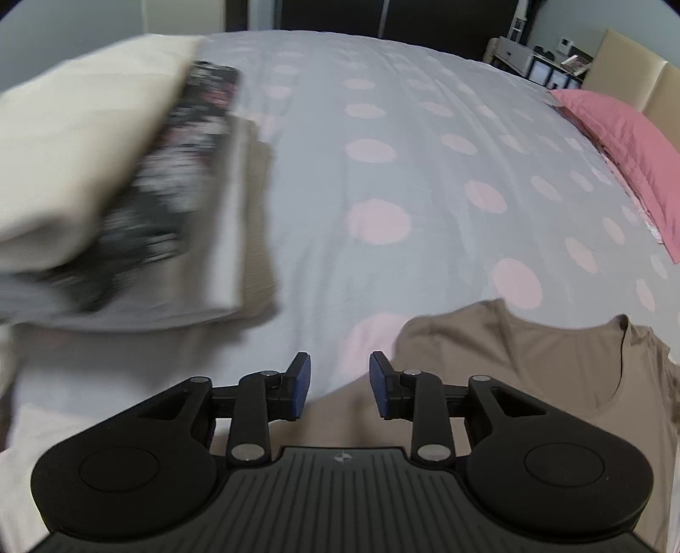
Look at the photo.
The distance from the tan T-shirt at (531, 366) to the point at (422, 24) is 2122 mm.
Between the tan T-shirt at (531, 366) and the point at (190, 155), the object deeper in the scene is the tan T-shirt at (531, 366).
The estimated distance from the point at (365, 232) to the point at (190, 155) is 196 mm.
